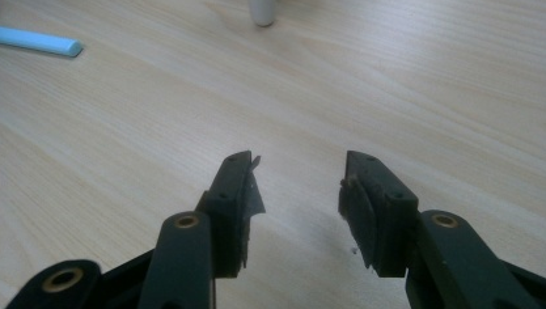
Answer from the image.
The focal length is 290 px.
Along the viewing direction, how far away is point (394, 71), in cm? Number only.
16.9
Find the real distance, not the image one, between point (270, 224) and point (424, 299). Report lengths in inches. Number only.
3.0
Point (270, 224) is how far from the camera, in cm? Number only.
13.2
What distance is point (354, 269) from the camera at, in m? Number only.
0.121
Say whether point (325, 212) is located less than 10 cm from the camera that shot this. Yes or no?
no
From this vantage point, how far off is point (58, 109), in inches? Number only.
6.9
